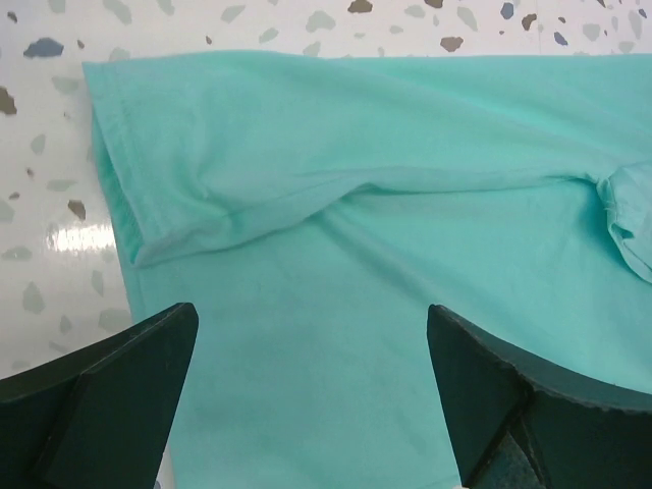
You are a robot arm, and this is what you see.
Seen from the camera, the spot at pixel (215, 373) lies at a depth of 239 millimetres.
The camera's distance to the spot at pixel (240, 217) comes out to 248 millimetres.
Between the spot at pixel (155, 344) and the spot at pixel (69, 347), the nearer to the camera turns out to be the spot at pixel (155, 344).
The spot at pixel (240, 217) and the spot at pixel (373, 371) are 136 millimetres apart.
By my estimate, the spot at pixel (594, 322) is 333 millimetres from the camera.
The spot at pixel (373, 371) lies at roughly 270 millimetres from the camera.
Looking through the camera, the spot at pixel (318, 106) is about 270 millimetres away.
The spot at pixel (215, 373) lies at a distance from the spot at pixel (69, 347) of about 81 millimetres.
